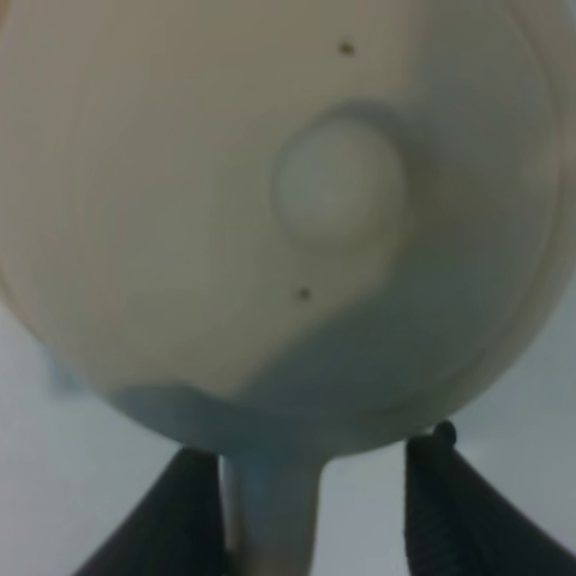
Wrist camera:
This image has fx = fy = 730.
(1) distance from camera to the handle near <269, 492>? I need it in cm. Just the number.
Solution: 10.8
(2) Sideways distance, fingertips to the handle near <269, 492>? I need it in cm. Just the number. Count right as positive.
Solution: -0.5
